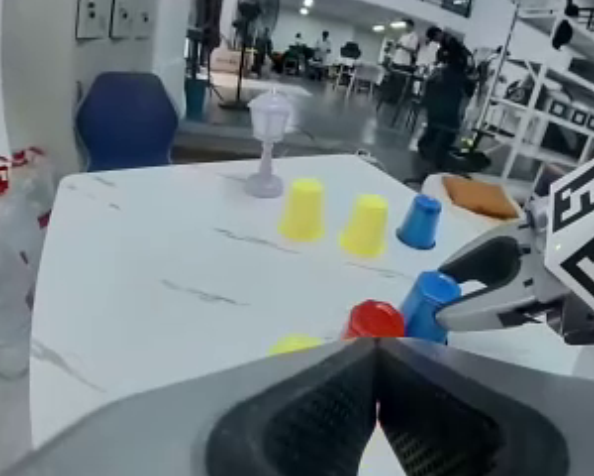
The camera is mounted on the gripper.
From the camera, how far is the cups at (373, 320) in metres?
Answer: 0.239 m or so.
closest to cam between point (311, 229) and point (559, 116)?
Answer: Point (311, 229), I think.
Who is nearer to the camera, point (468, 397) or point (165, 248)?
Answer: Looks like point (468, 397).
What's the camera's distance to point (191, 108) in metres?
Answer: It's 2.770 m away.
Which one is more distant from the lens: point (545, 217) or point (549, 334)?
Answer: Point (549, 334) is further away.
